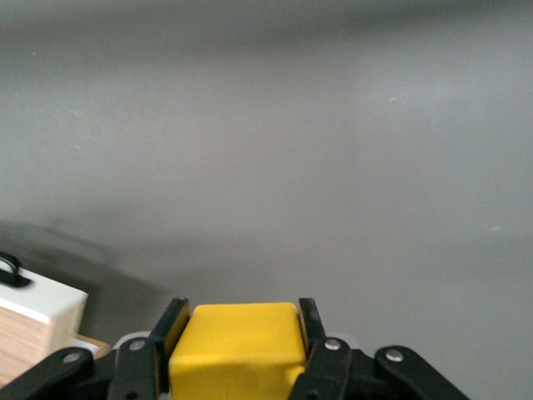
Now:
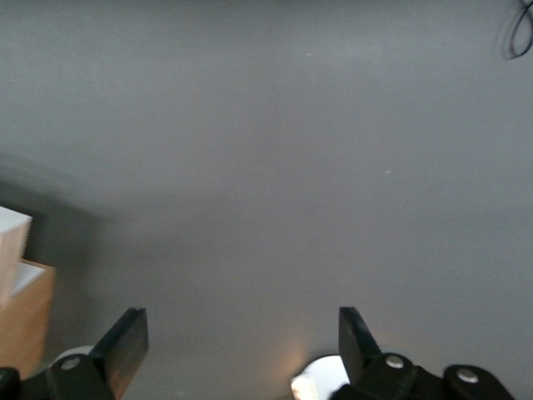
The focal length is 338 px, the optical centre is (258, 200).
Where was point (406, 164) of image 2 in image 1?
[518, 217]
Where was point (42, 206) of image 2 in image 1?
[98, 276]
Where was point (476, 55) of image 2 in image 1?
out of view
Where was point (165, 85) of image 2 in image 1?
[231, 143]
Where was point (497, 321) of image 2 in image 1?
out of view
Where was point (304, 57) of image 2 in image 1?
[386, 102]
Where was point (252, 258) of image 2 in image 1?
[330, 334]
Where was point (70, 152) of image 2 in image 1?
[128, 217]
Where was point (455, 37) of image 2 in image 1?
out of view
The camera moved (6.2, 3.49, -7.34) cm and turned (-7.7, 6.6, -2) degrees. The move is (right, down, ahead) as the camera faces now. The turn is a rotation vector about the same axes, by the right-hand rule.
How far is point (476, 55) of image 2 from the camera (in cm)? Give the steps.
Match in image 1: out of view, so can't triangulate
Depth by eye ≈ 56.8 cm
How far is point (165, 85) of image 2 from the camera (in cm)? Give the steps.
Match in image 1: (231, 143)
Lens distortion: small
Corrected for the turn = (231, 143) rotated by (7.7, -6.6, 2) degrees = (193, 92)
Disparity in x = 193 − 165 = 28 px
Pixels from centre = 193 − 258 = -65 px
Depth = (focal length × move right − pixels from centre × move ahead) ÷ disparity = (338 × 6.2 − (-65) × (-7.34)) ÷ 28 = (2095.6 − 477.1) ÷ 28 = 1618.5 ÷ 28 = 57.8 cm
